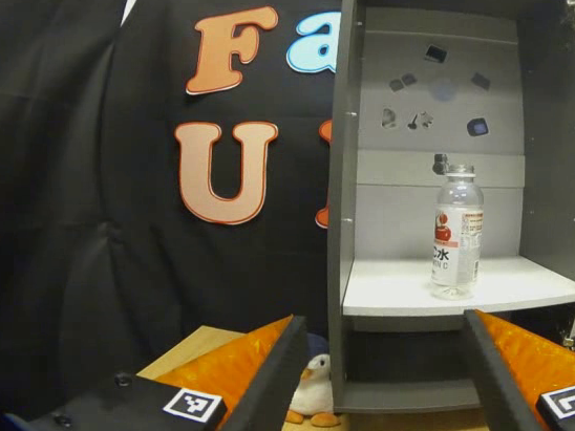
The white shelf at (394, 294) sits 42.8 centimetres from the camera.
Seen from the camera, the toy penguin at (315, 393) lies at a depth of 49.4 centimetres.
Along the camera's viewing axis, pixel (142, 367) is 93.6 centimetres out.
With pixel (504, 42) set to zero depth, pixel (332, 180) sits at -14.6 centimetres.
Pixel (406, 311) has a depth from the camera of 38.1 centimetres.
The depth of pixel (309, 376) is 48.6 centimetres.
